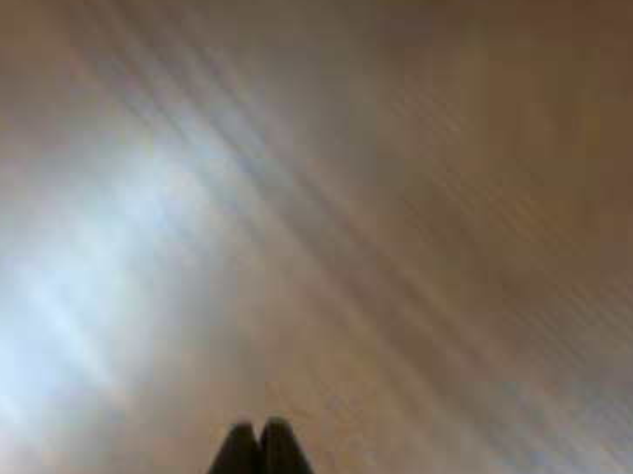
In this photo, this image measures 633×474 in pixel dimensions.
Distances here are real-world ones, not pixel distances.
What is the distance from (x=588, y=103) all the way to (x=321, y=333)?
81mm

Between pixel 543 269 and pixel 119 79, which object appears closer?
pixel 543 269

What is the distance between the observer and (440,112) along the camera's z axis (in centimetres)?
11.9

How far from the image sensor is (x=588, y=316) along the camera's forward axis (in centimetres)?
11.6

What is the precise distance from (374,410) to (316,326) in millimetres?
26

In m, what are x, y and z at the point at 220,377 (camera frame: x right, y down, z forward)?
(-0.030, 0.044, 0.173)

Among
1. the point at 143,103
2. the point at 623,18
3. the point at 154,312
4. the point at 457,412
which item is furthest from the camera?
the point at 154,312

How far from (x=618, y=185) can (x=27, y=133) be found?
17.7 centimetres

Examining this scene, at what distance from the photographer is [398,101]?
0.12 meters

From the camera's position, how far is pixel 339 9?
12.4 cm

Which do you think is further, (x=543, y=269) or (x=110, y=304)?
(x=110, y=304)

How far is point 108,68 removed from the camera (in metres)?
0.16

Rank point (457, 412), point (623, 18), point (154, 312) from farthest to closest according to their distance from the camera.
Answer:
1. point (154, 312)
2. point (457, 412)
3. point (623, 18)

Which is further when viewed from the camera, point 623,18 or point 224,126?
point 224,126

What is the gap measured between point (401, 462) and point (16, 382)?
0.592 feet

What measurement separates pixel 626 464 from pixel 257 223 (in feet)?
0.32

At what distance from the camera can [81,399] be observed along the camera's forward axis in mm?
216

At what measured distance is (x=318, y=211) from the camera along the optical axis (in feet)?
0.46

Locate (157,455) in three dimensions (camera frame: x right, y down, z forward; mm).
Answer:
(-58, 80, 200)

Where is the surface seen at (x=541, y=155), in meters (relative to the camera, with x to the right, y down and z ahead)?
(0.043, -0.015, 0.112)

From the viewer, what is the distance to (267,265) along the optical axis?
0.15 m

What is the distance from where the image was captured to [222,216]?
0.15 meters

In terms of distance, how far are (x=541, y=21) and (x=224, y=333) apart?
114 mm
